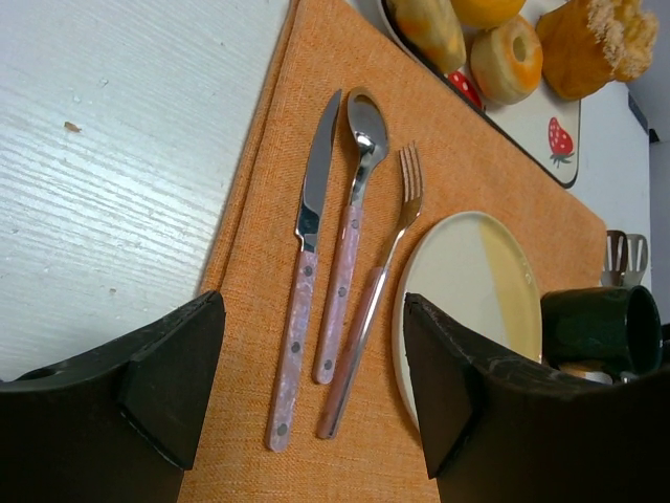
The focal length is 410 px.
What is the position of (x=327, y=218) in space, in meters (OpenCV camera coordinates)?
(0.000, -0.024, 0.270)

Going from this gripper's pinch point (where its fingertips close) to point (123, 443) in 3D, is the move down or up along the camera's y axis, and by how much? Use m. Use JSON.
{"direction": "down", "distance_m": 0.018}

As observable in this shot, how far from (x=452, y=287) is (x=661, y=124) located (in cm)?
76.6

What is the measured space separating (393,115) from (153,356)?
28.1cm

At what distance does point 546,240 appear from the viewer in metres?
0.45

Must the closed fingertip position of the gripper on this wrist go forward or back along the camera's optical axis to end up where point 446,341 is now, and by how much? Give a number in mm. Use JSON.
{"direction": "back", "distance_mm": 53}

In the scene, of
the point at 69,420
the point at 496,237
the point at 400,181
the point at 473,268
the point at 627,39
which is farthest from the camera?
the point at 627,39

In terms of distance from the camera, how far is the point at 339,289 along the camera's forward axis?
264 mm

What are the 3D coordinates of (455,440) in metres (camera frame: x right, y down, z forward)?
(0.028, 0.040, 0.088)

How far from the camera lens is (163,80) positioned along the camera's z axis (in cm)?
22.0

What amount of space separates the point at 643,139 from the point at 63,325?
3.117 ft

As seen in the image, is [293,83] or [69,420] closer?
[69,420]

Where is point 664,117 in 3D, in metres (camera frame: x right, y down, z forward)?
(0.645, -0.263, 0.779)

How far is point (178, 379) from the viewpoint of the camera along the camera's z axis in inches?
4.07

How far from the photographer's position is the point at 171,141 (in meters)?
0.22

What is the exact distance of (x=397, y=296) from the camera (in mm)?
297

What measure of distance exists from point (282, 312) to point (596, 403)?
203 mm

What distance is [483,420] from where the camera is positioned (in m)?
0.07

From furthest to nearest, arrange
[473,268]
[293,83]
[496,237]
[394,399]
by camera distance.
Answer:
[496,237] → [473,268] → [394,399] → [293,83]

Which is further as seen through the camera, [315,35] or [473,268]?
[473,268]

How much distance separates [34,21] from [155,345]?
18.5 cm

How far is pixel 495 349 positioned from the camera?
0.09m

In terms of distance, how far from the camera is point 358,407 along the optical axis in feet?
0.90

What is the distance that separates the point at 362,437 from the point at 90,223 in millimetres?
207

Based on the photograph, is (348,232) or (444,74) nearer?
(348,232)

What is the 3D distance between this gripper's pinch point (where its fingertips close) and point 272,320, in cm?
9.0

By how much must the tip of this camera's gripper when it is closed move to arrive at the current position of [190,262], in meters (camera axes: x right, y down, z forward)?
(-0.068, -0.013, 0.069)
